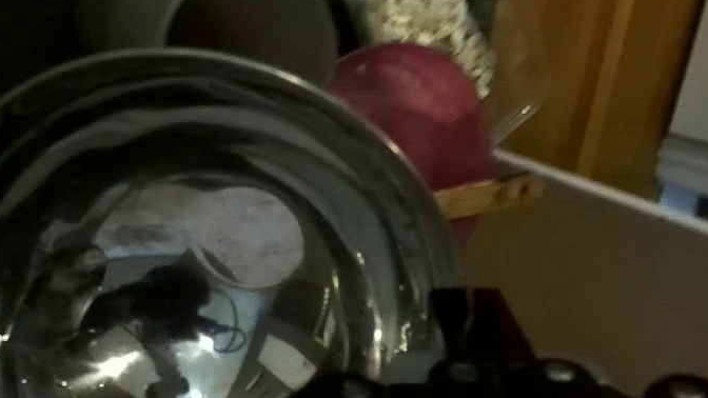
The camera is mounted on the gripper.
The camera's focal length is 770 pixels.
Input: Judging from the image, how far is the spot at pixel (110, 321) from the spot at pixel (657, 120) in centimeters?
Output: about 219.2cm
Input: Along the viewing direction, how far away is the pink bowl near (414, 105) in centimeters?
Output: about 49.0cm
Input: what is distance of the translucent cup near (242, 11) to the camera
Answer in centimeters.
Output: about 42.6cm
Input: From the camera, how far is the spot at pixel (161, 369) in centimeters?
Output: about 20.1cm
